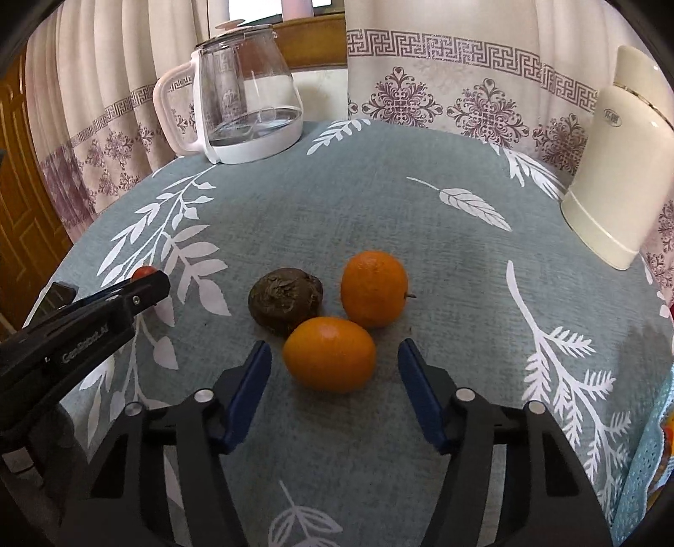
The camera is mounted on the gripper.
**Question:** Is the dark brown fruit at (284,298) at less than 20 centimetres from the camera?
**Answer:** yep

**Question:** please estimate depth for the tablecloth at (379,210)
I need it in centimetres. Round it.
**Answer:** 20 centimetres

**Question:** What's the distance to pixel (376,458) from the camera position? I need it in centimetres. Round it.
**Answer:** 9 centimetres

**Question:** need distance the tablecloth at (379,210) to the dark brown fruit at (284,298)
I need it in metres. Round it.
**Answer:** 0.12 metres

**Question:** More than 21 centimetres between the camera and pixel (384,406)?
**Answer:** nope

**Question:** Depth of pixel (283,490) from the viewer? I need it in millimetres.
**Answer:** 85 millimetres

